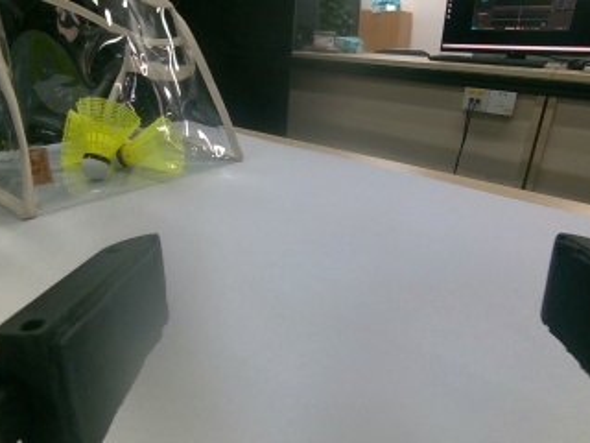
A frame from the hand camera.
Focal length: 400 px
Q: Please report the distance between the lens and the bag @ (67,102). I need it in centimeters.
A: roughly 40.8 cm
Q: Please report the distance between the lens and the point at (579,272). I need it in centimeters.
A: roughly 7.3 cm
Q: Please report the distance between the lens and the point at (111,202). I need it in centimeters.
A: roughly 39.2 cm
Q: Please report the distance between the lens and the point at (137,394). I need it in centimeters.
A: roughly 18.6 cm
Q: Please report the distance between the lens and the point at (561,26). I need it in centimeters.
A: roughly 142.4 cm
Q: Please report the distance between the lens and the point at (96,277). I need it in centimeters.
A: roughly 6.7 cm
